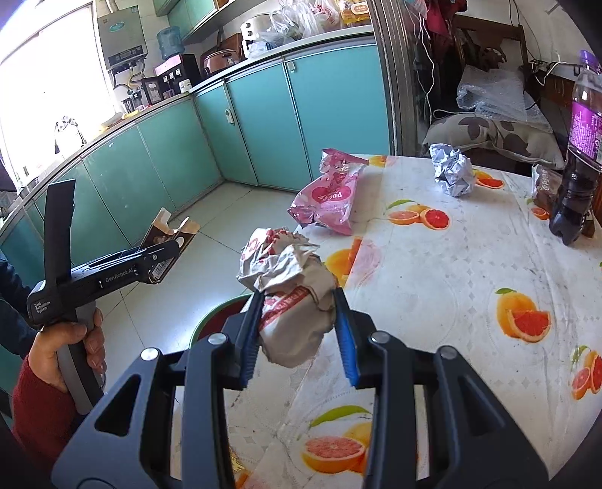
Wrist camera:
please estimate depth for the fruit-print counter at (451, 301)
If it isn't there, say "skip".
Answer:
approximately 16 cm
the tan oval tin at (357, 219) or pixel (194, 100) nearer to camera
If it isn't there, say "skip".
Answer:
skip
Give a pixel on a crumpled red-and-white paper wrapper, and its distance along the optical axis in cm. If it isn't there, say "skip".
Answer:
(291, 296), 10 cm
